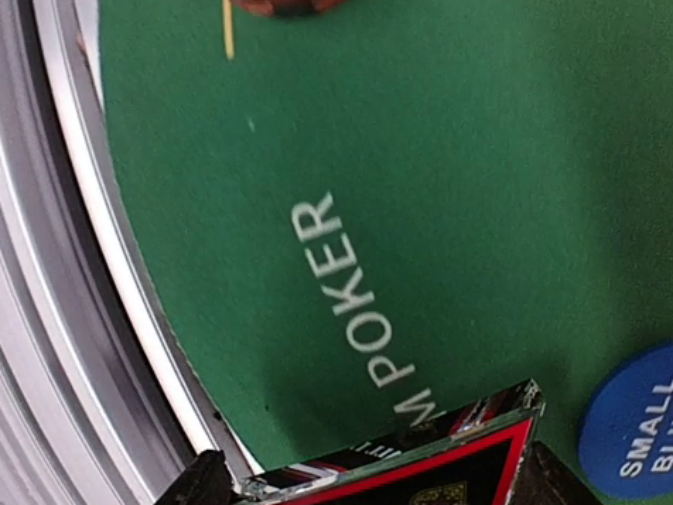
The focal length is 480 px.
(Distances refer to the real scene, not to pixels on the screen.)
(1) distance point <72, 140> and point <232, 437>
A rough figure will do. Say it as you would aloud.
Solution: Ten centimetres.
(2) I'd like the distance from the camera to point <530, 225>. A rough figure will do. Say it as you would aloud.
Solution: Ten centimetres.
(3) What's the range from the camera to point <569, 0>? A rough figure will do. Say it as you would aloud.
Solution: Eight centimetres.
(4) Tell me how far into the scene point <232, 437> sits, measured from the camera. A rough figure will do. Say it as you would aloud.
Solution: Thirteen centimetres.
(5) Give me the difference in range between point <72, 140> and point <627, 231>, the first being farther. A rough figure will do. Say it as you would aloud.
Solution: Three centimetres.
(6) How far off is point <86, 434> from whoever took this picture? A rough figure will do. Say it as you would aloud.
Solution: Fourteen centimetres.
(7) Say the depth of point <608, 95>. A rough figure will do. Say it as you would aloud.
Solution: Nine centimetres.
